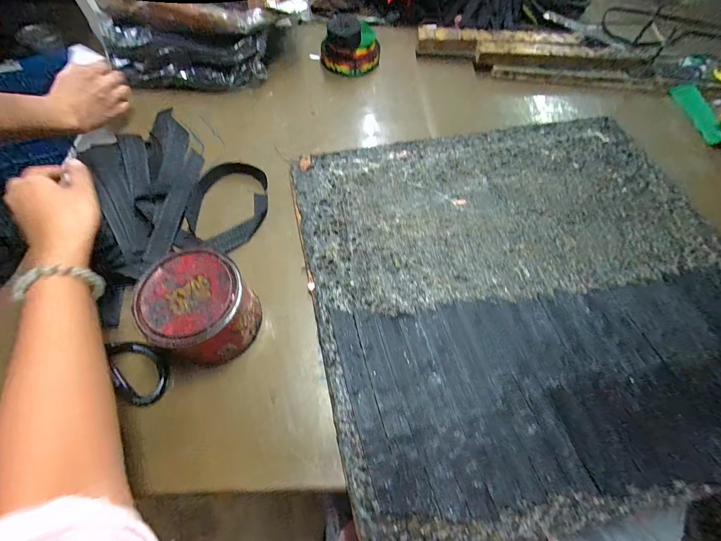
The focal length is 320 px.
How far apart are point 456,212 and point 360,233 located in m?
0.146

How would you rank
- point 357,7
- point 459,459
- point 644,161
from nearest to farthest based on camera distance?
point 459,459 < point 644,161 < point 357,7

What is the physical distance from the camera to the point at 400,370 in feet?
1.176

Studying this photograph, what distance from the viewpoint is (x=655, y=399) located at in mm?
358

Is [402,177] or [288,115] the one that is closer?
[402,177]

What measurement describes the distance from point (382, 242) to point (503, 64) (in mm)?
485

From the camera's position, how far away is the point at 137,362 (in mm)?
361

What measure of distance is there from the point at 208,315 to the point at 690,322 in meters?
0.552

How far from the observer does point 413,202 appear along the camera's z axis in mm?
479

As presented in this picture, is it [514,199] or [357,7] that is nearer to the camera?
[514,199]

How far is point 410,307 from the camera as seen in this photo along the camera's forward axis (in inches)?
15.62

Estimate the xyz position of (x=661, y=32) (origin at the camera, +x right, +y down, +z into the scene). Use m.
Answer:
(0.587, -0.464, 0.629)

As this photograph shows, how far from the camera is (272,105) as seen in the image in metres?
0.597

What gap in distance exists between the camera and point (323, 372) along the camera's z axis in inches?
14.53

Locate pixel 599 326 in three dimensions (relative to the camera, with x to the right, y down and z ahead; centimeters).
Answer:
(28.9, 6.8, 39.1)

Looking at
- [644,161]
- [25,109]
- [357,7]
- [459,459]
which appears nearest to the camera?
[459,459]

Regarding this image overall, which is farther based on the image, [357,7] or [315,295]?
[357,7]

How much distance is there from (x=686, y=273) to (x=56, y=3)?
6.712ft

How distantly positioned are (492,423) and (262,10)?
2.308ft

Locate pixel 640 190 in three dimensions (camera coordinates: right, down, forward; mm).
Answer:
(436, -125, 503)

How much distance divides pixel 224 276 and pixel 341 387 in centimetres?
17.0

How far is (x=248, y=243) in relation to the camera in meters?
0.448

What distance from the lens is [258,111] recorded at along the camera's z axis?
589mm
